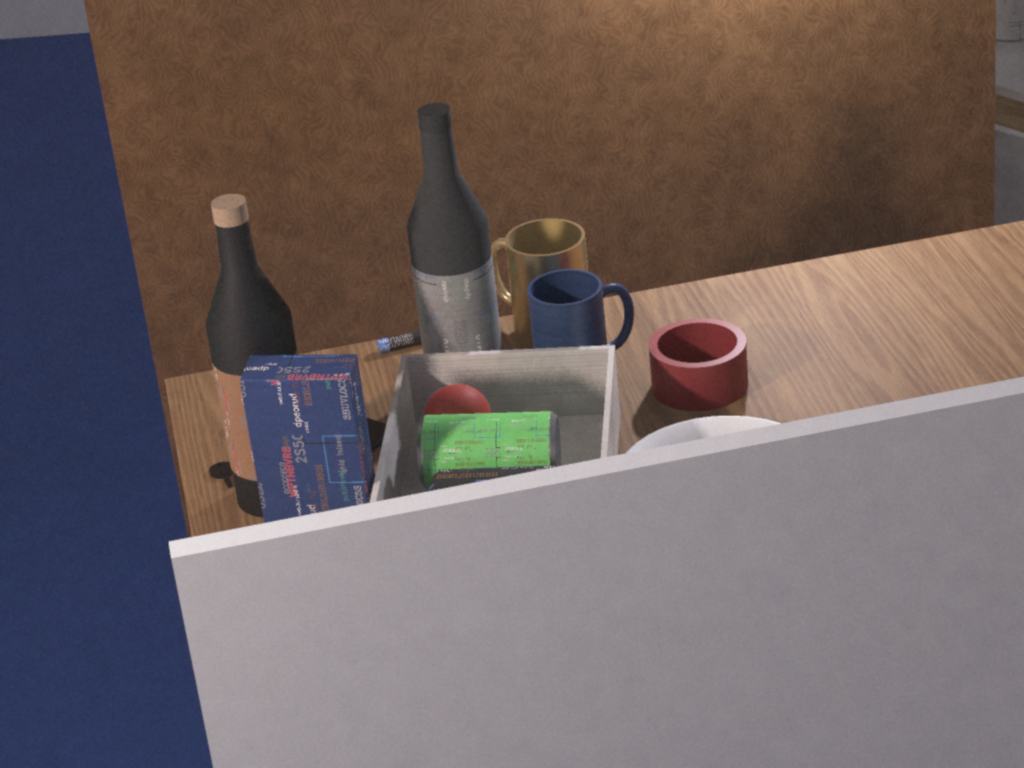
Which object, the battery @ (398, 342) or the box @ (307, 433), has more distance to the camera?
The battery is the farther one.

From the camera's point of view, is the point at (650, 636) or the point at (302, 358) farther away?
The point at (302, 358), by depth.

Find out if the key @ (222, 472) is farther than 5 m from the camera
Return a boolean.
False

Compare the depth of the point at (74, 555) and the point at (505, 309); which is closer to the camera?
The point at (505, 309), it seems.

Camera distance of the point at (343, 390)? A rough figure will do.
Around 2.1 m.

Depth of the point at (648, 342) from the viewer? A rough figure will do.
It's roughly 2.4 m from the lens.

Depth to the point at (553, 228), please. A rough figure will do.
The point at (553, 228) sits about 2.4 m away.

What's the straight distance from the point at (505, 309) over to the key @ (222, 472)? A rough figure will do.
0.6 m or so.

